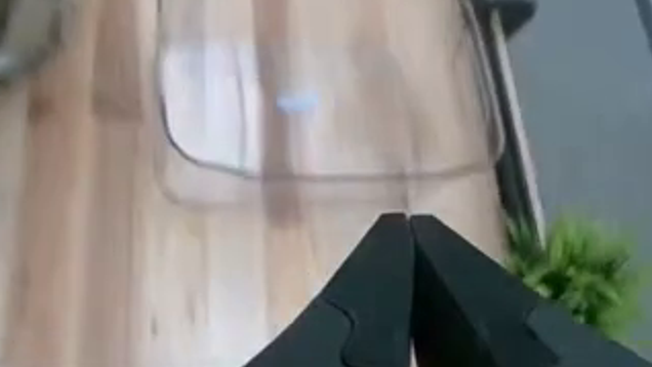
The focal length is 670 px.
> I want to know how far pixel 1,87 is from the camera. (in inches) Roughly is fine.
~19 in
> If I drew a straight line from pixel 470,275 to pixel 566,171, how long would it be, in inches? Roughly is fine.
~72 in
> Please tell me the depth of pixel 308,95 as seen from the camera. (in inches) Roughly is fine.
~23 in
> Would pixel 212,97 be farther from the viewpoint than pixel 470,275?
Yep
